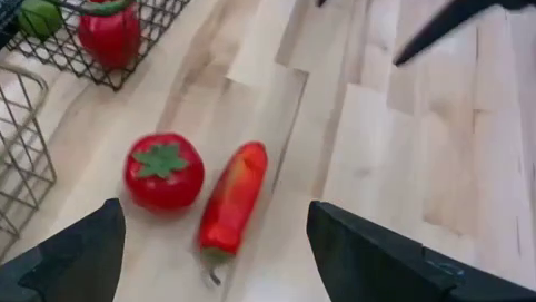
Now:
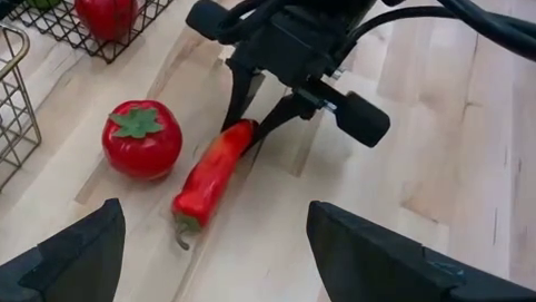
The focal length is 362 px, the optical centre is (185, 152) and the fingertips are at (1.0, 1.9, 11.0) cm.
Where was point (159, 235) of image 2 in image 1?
[189, 271]
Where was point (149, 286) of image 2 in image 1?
out of view
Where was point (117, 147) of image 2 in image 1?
[141, 185]
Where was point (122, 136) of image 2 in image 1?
[147, 175]
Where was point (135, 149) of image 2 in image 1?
[160, 187]
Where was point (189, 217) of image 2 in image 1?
[217, 250]
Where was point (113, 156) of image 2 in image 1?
[137, 193]
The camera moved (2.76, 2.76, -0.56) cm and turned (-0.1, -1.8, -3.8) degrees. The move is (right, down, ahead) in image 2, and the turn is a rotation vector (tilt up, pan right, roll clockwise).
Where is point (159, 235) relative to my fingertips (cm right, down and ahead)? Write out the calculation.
Same point in image 1: (189, 271)
Lens distortion: small
Without the rotation = (189, 271) rotated by (0.1, 1.8, 3.8) degrees = (192, 271)
Disparity in y = 271 − 235 = 36 px
Pixels from centre = 271 − 152 = 119 px
Depth = (focal length × move down − pixels from centre × move ahead) ÷ disparity = (362 × 2.76 − 119 × (-0.56)) ÷ 36 = (999.12 − (-66.64)) ÷ 36 = 1065.76 ÷ 36 = 29.6 cm
Right of the camera = (x − centre x) × depth ÷ focal length = (159 − 185) × 29.6 ÷ 362 = -2.1 cm
Down from the camera = (y − centre y) × depth ÷ focal length = (235 − 152) × 29.6 ÷ 362 = 6.8 cm
Offset = (right, down, depth) − fingertips = (-2.1, 6.8, 29.6) − (1.0, 1.9, 11.0) = (-3.1, 4.9, 18.6) cm
Between the fingers? no
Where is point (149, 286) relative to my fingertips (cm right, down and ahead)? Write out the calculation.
Same point in image 1: out of view, so can't triangulate
Estimated depth ≈ 28.2 cm
Right of the camera = (x − centre x) × depth ÷ focal length = (149 − 185) × 28.2 ÷ 362 = -2.8 cm
Down from the camera = (y − centre y) × depth ÷ focal length = (286 − 152) × 28.2 ÷ 362 = 10.4 cm
Offset = (right, down, depth) − fingertips = (-2.8, 10.4, 28.2) − (1.0, 1.9, 11.0) = (-3.8, 8.5, 17.2) cm
Between the fingers? no
